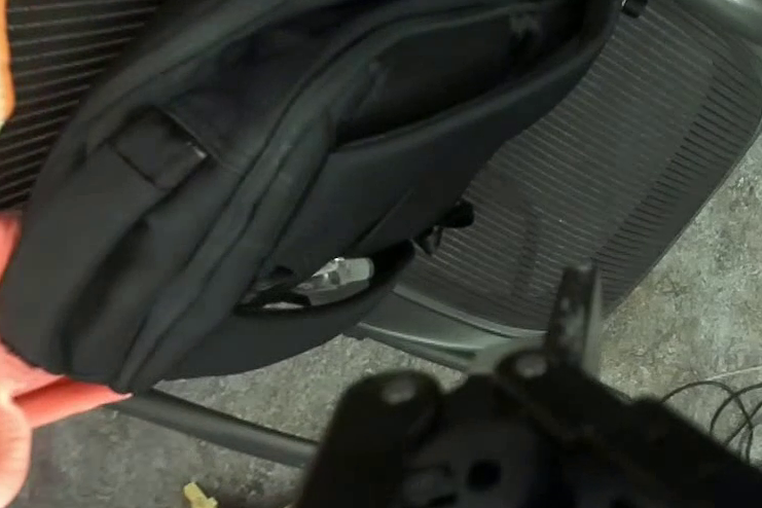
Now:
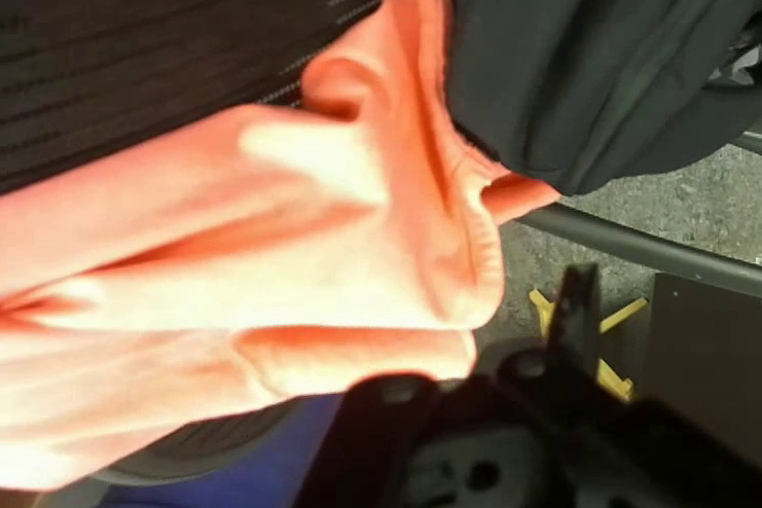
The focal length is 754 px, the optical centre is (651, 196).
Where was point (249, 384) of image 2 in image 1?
out of view
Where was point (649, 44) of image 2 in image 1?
[173, 288]
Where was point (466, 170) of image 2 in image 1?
[0, 375]
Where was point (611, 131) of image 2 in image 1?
[150, 345]
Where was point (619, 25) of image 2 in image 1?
[142, 275]
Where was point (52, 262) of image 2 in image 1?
out of view
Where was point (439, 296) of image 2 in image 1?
out of view
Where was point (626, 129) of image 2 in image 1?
[164, 344]
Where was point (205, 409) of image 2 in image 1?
out of view
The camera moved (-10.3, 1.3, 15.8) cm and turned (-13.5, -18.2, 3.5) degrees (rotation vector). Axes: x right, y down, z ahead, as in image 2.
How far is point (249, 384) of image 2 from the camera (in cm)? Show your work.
Same point in image 1: out of view, so can't triangulate
Estimated depth ≈ 30.3 cm
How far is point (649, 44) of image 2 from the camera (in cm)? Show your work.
Same point in image 1: (173, 288)
Lens distortion: small
With the camera's turn undone = (173, 288) rotated by (13.5, 18.2, -3.5) degrees = (463, 126)
Parallax in x = 463 − 649 = -186 px
Pixels from centre = 463 − 651 = -188 px
Depth = (focal length × move right − pixels from centre × move ahead) ÷ parallax = (754 × (-10.3) − (-188) × 15.8) ÷ (-186) = (-7766.2 − (-2970.4)) ÷ (-186) = -4795.8 ÷ (-186) = 25.8 cm
